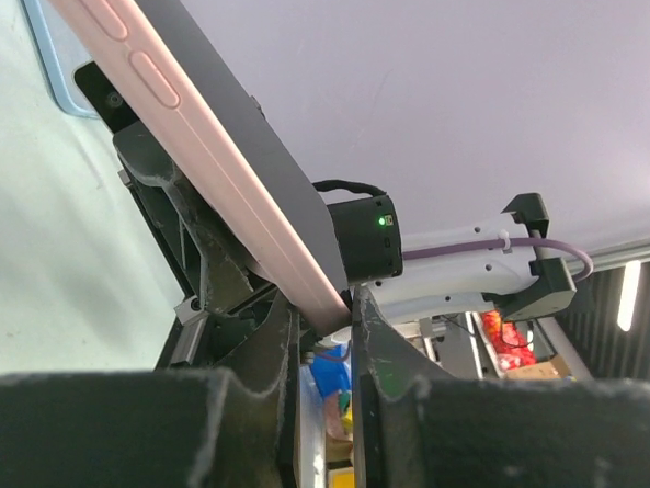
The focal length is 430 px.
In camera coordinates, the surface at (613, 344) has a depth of 351.3 cm.
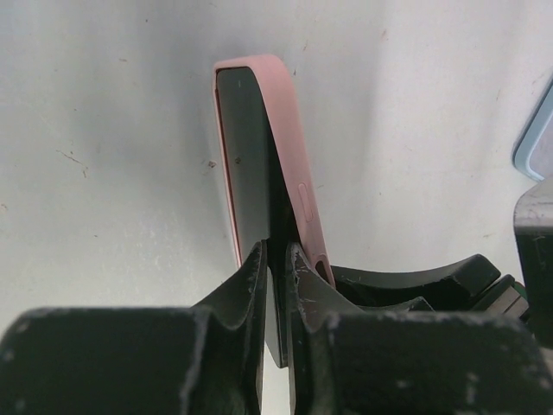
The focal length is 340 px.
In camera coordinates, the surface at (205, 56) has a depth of 17.5 cm.
